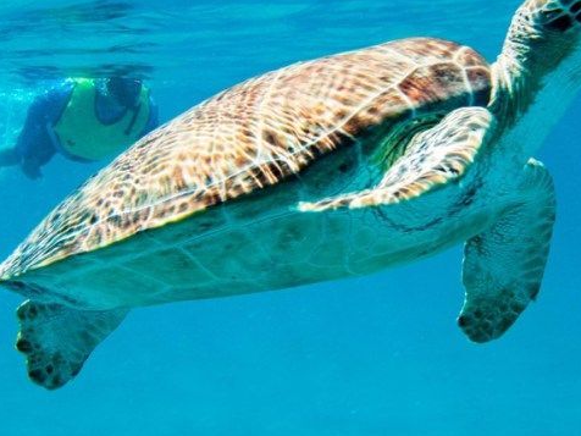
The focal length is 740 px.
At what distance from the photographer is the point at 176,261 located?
423cm

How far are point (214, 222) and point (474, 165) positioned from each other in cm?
134

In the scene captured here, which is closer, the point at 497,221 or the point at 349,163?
the point at 349,163

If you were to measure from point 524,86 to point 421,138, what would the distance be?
31.1 inches

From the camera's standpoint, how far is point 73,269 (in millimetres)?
4271

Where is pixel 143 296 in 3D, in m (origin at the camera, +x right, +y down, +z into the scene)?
(-0.96, 0.51, 4.82)

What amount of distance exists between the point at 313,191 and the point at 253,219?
13.8 inches

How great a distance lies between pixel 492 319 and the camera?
544 centimetres

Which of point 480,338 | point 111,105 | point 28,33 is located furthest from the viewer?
point 28,33

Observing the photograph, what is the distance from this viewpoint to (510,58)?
4.21 meters

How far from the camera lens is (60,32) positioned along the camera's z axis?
16023 millimetres

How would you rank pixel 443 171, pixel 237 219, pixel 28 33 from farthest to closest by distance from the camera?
1. pixel 28 33
2. pixel 237 219
3. pixel 443 171

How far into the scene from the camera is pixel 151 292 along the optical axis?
474cm

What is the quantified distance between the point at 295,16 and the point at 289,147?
1398 cm

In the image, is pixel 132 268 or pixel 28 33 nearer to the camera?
pixel 132 268

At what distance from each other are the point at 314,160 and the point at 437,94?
2.77 ft

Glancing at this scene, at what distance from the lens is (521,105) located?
425 centimetres

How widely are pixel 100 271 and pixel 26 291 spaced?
0.84 meters

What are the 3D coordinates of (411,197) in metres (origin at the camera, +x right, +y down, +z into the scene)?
(0.49, -0.09, 3.06)

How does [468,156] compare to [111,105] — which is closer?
[468,156]

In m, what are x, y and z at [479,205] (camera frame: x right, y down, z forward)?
(1.08, -0.07, 4.40)

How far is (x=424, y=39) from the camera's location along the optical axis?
4.80 meters

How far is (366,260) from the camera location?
453cm
